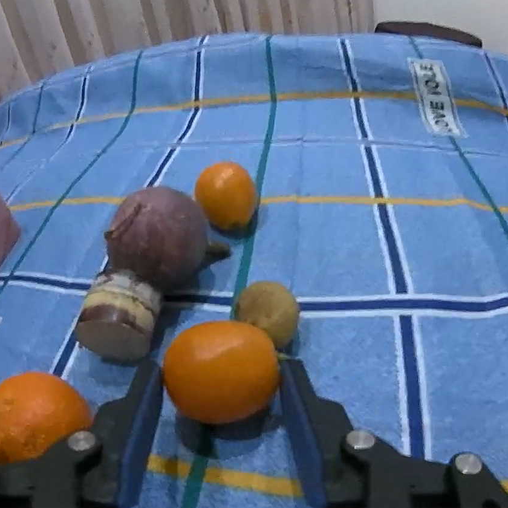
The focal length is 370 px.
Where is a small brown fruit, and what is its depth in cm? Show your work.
Location: (269, 314)
Edges: (241, 290), (297, 329)
Size in pixels = sqrt((297 - 241)^2 + (329 - 290)^2) = 68 px
True size ≈ 2.7 cm
Distance = focal length * true size / size in pixels = 370 * 2.7 / 68 = 14.7 cm
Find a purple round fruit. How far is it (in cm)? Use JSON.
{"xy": [160, 236], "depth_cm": 15.3}
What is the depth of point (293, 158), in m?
0.25
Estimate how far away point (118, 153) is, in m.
0.31
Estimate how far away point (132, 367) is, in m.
0.16
